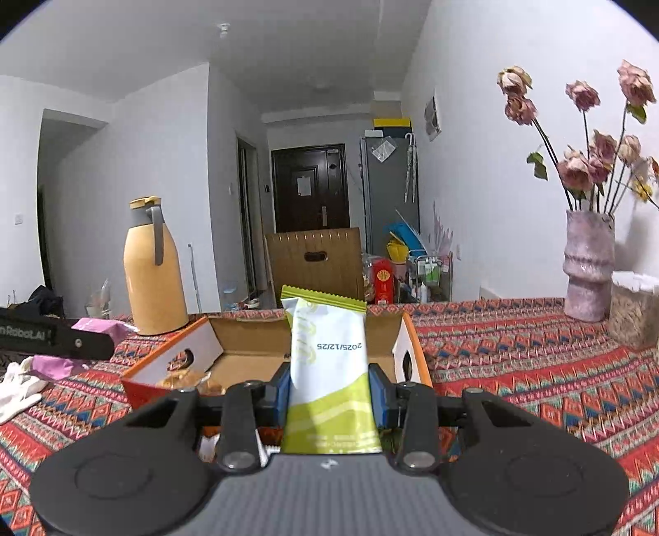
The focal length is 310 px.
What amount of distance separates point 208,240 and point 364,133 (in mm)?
1874

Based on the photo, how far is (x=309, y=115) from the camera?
160.55 inches

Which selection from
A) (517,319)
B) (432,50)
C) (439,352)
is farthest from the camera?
(432,50)

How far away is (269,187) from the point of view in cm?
458.6

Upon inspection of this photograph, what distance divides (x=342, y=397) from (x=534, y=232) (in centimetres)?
112.2

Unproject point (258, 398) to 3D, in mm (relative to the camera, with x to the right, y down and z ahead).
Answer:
(-24, 33, 95)

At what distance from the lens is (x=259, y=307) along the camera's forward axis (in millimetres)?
3098

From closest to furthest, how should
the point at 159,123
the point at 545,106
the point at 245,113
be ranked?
1. the point at 545,106
2. the point at 159,123
3. the point at 245,113

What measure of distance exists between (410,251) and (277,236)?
165.1 centimetres

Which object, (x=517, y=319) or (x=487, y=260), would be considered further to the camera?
(x=487, y=260)

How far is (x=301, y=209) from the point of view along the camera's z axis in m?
4.762

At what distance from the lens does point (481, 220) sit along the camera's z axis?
4.647ft

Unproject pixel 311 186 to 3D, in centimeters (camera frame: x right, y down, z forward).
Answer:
(-29.8, -177.0, 466.2)

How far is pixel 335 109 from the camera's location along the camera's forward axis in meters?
4.012

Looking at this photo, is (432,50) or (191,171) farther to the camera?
(191,171)

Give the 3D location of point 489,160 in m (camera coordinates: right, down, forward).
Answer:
(0.752, -0.647, 1.207)

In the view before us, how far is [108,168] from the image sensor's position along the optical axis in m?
2.516

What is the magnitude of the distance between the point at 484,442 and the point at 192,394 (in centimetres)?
8.4

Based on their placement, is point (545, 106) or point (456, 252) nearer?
point (545, 106)

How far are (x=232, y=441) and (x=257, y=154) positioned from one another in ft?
14.749

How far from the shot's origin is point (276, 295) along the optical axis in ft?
3.936

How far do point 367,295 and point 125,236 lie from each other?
265.7 centimetres

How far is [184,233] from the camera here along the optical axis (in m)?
2.688
